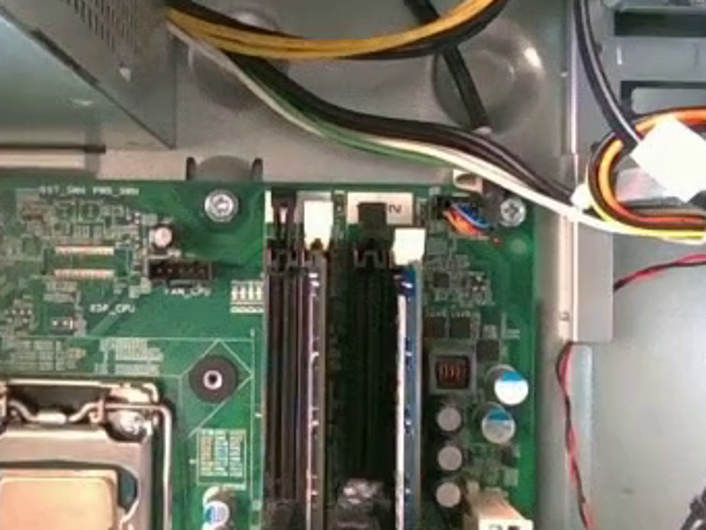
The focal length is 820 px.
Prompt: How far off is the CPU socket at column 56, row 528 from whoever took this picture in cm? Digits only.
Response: 19.7

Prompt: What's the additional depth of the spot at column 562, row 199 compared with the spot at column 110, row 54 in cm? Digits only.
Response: 7.2

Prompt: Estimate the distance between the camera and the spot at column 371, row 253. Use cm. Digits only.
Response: 19.6

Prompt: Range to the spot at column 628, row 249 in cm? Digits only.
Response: 22.7

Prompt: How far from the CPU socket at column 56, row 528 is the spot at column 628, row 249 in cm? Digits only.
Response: 16.3

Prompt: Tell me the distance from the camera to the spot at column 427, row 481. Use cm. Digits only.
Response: 20.2

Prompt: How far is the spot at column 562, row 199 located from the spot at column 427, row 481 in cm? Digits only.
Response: 7.4

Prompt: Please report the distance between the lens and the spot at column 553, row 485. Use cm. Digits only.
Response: 22.1

